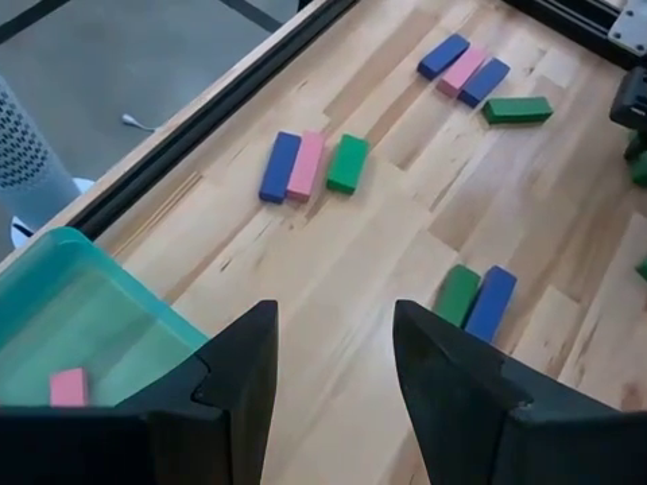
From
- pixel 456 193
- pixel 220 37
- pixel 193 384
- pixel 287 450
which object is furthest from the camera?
pixel 220 37

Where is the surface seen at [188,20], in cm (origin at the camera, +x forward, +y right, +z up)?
(167.9, -53.1, 86.7)

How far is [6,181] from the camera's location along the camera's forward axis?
911 millimetres

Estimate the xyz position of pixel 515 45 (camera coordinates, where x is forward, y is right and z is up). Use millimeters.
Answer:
(575, 247, 255)

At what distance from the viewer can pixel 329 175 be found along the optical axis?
0.436 metres

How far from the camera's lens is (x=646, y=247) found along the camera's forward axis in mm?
475

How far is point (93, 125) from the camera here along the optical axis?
1431 mm

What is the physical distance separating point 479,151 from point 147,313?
384mm

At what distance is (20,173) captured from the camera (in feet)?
2.992

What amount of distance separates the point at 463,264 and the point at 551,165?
0.176 m

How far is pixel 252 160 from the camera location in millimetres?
446

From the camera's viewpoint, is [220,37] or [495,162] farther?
[220,37]

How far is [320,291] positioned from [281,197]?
0.321 feet

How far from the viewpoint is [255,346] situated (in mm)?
78

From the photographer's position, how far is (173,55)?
160.0 centimetres

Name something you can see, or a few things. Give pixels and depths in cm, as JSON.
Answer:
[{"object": "pink block", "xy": [69, 385], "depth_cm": 32.1}]

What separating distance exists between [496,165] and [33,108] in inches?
60.94

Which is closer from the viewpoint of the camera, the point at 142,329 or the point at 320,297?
the point at 142,329
